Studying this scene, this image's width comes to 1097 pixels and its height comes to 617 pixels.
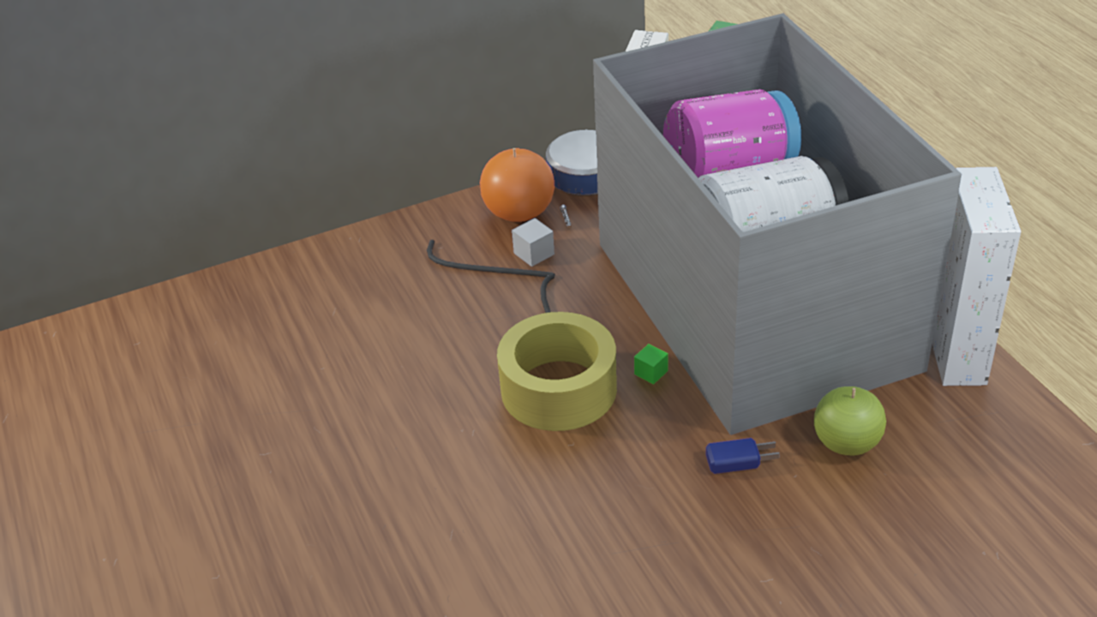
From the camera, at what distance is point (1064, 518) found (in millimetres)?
1093

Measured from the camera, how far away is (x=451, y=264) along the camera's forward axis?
4.531 ft

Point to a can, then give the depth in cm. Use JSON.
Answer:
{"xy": [574, 163], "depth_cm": 145.5}

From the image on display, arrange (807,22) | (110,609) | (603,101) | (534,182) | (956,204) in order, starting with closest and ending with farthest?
(110,609)
(956,204)
(603,101)
(534,182)
(807,22)

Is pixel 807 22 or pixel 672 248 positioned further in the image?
pixel 807 22

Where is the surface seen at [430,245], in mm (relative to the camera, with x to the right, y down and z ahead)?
(-123, -66, 1406)

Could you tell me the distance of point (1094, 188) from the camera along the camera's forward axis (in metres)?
2.532

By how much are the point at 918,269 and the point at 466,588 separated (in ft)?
1.519

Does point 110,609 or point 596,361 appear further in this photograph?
point 596,361

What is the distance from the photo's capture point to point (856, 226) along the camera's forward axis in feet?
3.548

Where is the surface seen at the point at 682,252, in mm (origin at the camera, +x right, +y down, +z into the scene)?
(117, -49, 1172)

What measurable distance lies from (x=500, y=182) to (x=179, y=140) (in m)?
0.443

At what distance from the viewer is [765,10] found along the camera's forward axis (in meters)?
3.119

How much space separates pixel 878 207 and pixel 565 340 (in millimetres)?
323

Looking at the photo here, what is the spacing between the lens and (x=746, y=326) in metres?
1.105

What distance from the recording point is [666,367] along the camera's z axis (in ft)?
4.083

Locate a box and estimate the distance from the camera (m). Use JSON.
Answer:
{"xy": [975, 278], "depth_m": 1.134}

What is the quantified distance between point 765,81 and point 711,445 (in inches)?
15.74

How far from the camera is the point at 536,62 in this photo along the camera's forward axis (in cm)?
174.5
